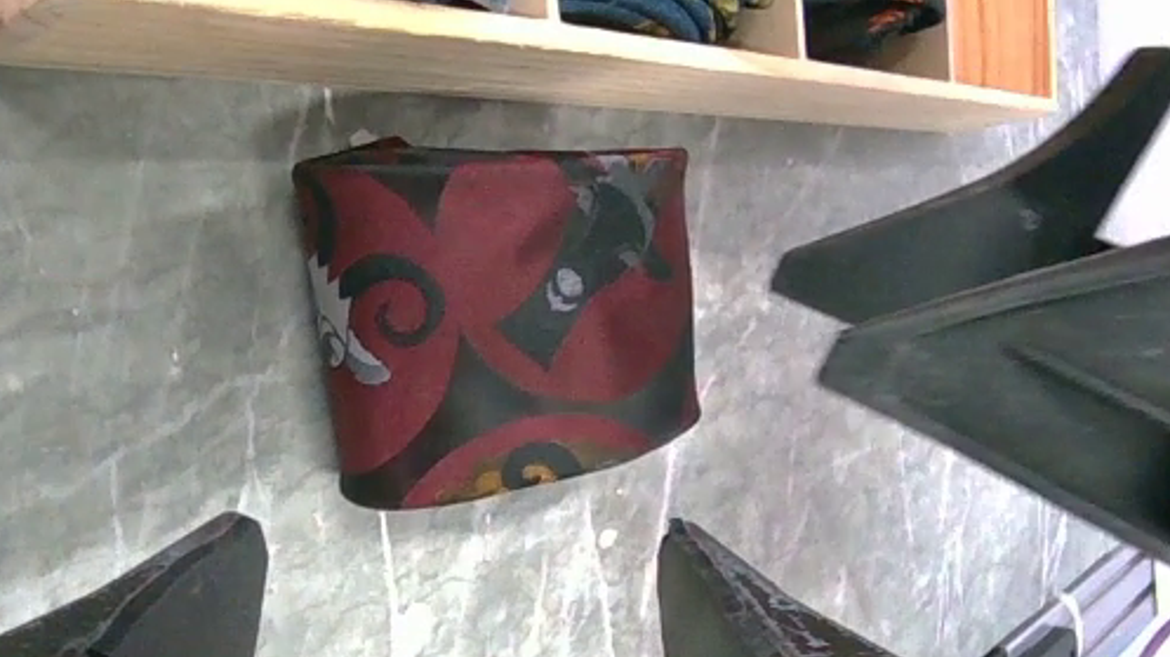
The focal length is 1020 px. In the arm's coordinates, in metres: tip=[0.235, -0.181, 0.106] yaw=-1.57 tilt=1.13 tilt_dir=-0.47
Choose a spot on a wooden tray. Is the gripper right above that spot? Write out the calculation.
Wooden tray: pixel (55, 8)
Where the gripper would land: (158, 511)
Gap right in the image ≈ -0.041 m
Gap up in the image ≈ 0.084 m
Image right, in the arm's axes = (cos(yaw), sin(yaw)) = (cos(-1.57), sin(-1.57)) = (0.001, -1.000)
Image up, in the arm's axes = (-sin(yaw), cos(yaw)) = (1.000, 0.001)
Move = gap right × image right + gap up × image up = -0.041 × (0.001, -1.000) + 0.084 × (1.000, 0.001) = (0.084, 0.041) m
Goal = tip + move = (0.235, -0.181) + (0.084, 0.041) = (0.319, -0.140) m
Distance to move = √(0.084² + 0.041²) = 0.093 m
Lined up (within 0.02 m)? 0.093 ≥ 0.02, so no
